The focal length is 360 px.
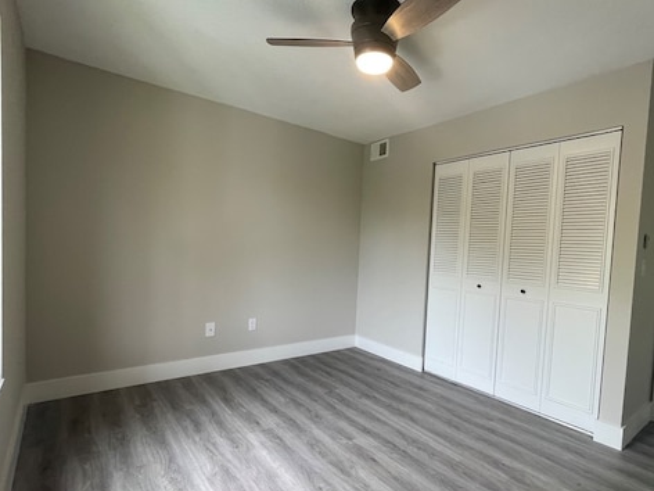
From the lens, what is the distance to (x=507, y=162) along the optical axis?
9.42 ft

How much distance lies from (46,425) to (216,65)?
266 cm

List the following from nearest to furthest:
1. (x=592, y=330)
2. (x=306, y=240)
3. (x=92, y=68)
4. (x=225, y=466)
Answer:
(x=225, y=466)
(x=592, y=330)
(x=92, y=68)
(x=306, y=240)

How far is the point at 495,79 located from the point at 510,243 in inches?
48.5

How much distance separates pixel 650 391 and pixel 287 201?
11.6ft

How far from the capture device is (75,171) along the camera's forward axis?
2.85 metres

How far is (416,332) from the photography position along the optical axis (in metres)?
3.56

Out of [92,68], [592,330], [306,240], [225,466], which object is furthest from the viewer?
[306,240]

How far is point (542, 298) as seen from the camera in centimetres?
259

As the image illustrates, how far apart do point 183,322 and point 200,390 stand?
0.63 metres

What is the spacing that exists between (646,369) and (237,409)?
9.87 feet

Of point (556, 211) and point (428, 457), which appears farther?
point (556, 211)

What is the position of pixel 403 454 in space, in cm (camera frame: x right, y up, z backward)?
(47, -126, -206)

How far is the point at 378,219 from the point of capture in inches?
162

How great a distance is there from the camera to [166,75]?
2964mm

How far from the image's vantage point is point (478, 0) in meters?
1.83

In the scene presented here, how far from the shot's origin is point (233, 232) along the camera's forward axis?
3.52 meters

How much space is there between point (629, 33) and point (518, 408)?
2563 millimetres

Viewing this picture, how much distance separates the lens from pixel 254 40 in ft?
7.76

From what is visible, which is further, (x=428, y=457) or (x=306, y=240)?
(x=306, y=240)

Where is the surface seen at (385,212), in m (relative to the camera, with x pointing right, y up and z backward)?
(0.69, 0.35, -4.03)

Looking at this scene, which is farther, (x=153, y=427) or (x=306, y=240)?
(x=306, y=240)

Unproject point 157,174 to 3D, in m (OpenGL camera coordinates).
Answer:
(-1.39, 0.58, -3.15)
